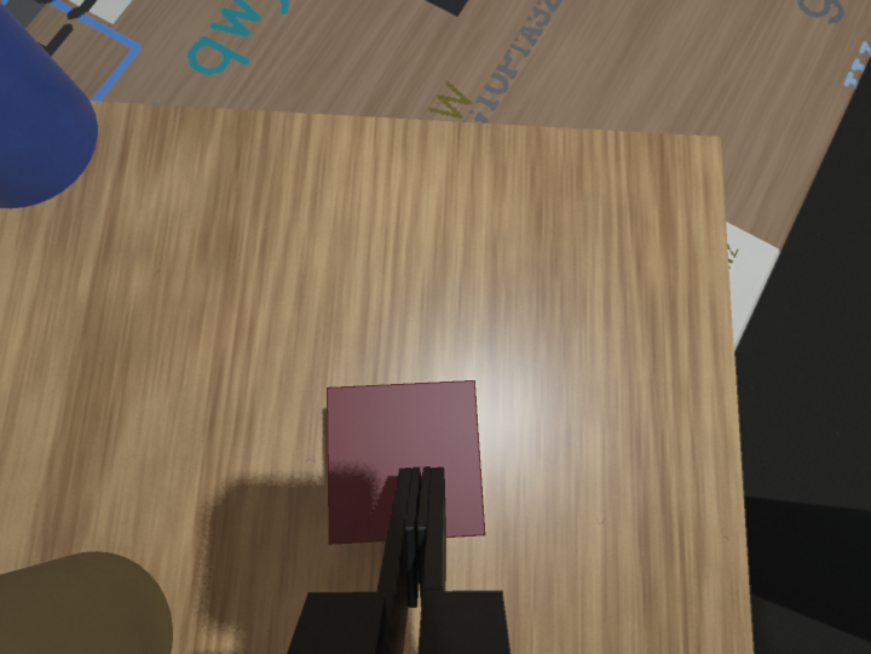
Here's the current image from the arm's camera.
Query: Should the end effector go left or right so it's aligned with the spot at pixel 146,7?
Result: left
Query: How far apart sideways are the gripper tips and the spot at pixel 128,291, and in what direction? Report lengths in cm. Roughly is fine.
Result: 13 left
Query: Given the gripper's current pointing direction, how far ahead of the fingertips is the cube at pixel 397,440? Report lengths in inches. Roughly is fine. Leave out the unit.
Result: 1
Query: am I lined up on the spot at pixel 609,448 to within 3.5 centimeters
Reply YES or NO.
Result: NO
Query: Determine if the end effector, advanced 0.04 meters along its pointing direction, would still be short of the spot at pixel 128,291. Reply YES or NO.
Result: YES
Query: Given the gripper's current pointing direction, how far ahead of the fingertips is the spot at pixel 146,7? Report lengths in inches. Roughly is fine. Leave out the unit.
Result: 6
